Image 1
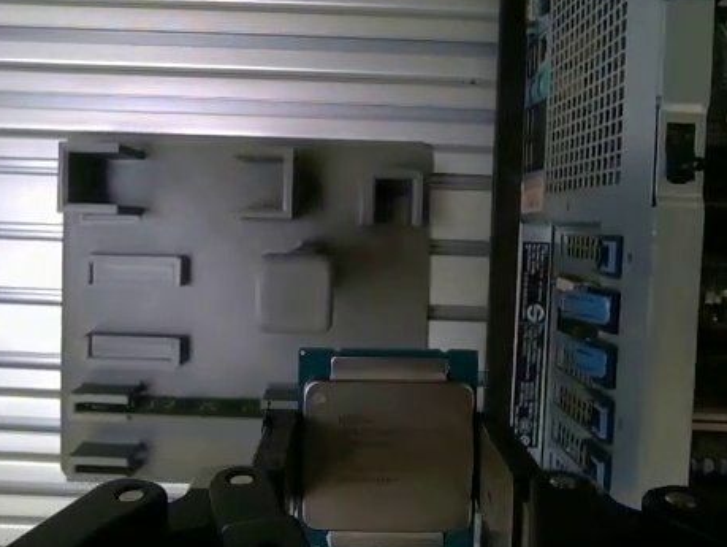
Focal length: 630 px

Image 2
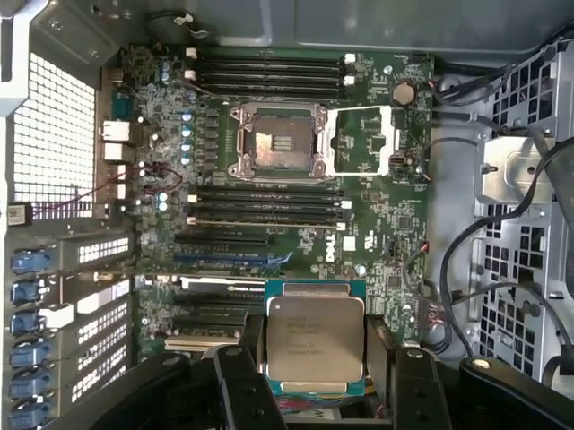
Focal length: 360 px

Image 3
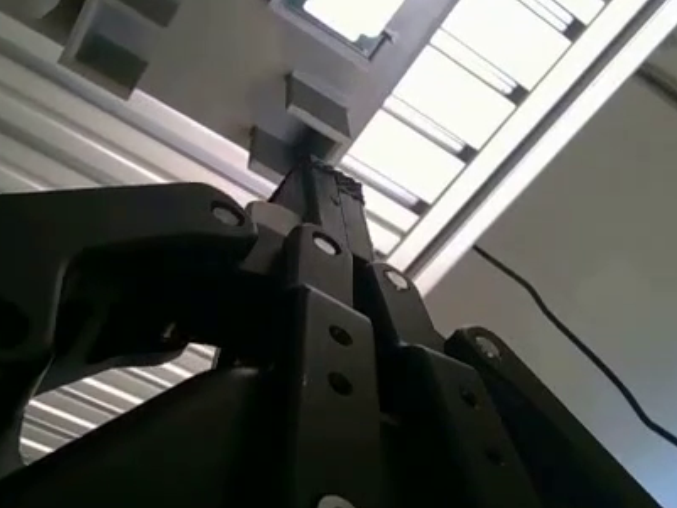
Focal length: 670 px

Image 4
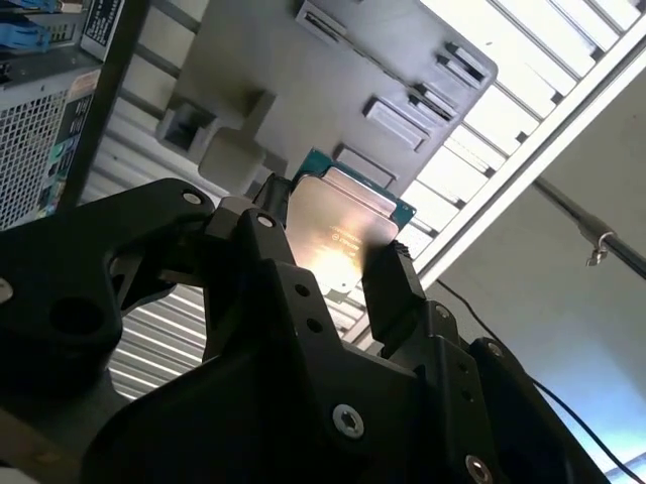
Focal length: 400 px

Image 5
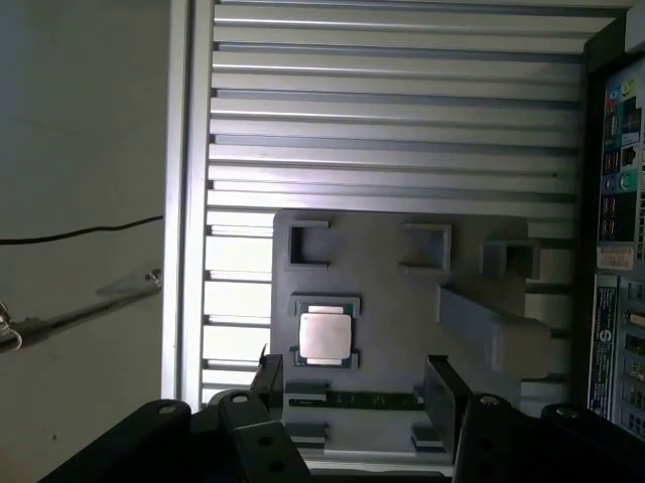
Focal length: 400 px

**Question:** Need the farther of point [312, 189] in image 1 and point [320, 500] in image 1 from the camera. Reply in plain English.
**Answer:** Point [312, 189] in image 1, by depth.

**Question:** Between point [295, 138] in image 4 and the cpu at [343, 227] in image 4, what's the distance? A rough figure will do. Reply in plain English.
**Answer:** Approximately 23 cm.

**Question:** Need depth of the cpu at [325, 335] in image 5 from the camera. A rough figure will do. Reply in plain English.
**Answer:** The cpu at [325, 335] in image 5 sits about 33 cm away.

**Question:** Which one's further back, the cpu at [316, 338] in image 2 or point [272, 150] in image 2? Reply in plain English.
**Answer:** The more distant is point [272, 150] in image 2.

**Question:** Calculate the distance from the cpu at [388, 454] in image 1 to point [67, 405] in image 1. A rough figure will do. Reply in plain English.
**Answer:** Close to 28 cm.

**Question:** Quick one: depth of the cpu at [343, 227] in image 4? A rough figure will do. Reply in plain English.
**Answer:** Somewhere near 14 cm.

